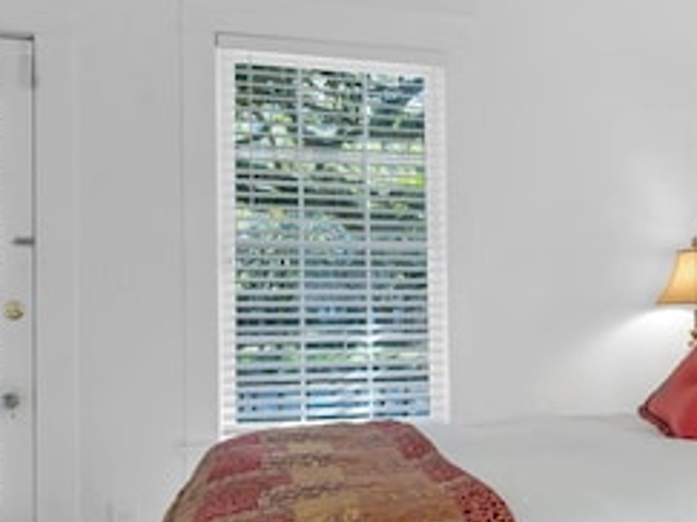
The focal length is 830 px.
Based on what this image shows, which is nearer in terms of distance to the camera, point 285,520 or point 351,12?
point 285,520

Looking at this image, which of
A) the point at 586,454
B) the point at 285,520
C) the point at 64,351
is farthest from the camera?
the point at 64,351

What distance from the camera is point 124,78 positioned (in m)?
3.19

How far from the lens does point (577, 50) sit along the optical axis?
342 centimetres

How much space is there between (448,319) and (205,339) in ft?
2.99

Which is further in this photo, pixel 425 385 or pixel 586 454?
pixel 425 385

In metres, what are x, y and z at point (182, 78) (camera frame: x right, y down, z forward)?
(-0.56, -0.65, 3.20)

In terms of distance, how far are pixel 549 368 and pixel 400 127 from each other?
3.76ft

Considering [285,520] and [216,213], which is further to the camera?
[216,213]

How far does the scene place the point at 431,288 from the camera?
3.29m

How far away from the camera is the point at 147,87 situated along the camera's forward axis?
3197 millimetres

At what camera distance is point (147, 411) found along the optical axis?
3.12 meters

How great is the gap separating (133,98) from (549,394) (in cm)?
193

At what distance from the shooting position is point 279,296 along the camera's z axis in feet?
10.5

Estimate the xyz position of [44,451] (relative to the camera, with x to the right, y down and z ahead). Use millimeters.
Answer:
(-1006, 664, 3079)

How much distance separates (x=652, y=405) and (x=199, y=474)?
1.22 m

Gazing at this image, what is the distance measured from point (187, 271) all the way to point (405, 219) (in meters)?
0.83

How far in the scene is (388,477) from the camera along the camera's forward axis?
5.38ft

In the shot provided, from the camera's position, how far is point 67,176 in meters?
3.13

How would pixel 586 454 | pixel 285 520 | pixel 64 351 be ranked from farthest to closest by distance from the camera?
pixel 64 351, pixel 586 454, pixel 285 520

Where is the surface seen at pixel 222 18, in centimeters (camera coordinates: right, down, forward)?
(-42, -87, 321)

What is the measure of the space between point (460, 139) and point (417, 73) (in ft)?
1.01

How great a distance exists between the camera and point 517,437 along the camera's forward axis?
2.08 meters
